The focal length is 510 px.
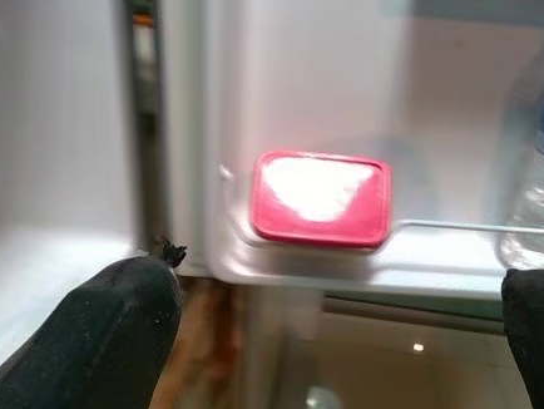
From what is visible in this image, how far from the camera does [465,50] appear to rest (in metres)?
0.325

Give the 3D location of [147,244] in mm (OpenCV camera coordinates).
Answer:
(-100, 33, 414)

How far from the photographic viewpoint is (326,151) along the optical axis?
362mm

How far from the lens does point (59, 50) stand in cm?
35.9

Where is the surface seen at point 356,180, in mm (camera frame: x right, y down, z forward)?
(57, -15, 337)

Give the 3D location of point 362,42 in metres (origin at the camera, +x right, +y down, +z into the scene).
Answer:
(0.059, -0.104, 0.329)

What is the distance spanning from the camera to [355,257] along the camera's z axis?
1.130ft

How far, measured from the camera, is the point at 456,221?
0.378m

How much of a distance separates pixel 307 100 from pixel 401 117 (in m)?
0.066

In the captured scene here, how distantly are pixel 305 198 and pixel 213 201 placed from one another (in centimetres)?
6.3

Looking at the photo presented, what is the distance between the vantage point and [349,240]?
1.052ft

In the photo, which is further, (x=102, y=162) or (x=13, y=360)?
(x=102, y=162)

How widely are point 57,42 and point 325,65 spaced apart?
7.19 inches

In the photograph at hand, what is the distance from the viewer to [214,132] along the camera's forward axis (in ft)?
1.084

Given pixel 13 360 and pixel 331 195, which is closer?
pixel 13 360

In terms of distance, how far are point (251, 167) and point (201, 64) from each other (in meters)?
0.079

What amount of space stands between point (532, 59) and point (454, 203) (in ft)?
0.362

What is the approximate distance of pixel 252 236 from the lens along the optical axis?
0.346m

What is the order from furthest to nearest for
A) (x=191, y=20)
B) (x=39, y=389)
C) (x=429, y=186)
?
(x=429, y=186)
(x=191, y=20)
(x=39, y=389)

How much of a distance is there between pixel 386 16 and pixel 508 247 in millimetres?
183

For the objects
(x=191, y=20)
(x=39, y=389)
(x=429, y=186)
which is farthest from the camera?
(x=429, y=186)

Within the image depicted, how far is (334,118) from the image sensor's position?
1.152 feet
